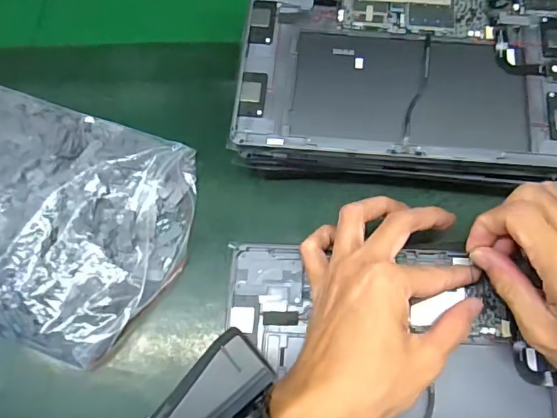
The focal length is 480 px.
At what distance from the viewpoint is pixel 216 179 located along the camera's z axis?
1.328 ft

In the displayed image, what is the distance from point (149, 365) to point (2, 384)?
4.10 inches

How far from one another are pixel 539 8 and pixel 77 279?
0.415 metres

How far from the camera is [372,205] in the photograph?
319mm

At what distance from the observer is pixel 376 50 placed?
36.9 centimetres

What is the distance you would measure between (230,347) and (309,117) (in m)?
0.185

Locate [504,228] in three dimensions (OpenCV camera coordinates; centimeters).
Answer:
(13.9, 1.2, 28.2)

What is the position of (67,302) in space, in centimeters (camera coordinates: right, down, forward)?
(-14.9, 6.6, 36.2)

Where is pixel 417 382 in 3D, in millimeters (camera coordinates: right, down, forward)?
(77, 95, 259)

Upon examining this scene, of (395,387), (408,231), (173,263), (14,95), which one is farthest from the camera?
(14,95)

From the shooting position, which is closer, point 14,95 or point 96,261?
point 96,261

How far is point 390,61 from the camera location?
1.199 feet

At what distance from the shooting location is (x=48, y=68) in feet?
1.517

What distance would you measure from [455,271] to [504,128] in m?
0.121

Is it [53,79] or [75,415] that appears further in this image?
[53,79]

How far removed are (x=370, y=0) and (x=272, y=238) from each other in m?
0.208

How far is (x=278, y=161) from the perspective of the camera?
0.381m

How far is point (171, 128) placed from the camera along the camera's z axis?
0.426 meters

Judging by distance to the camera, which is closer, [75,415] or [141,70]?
[75,415]

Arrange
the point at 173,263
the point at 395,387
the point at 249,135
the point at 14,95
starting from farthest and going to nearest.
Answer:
the point at 14,95
the point at 173,263
the point at 249,135
the point at 395,387

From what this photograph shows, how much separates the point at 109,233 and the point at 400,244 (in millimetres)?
226

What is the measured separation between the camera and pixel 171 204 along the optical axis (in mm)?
401

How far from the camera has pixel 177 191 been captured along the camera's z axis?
40.2 centimetres
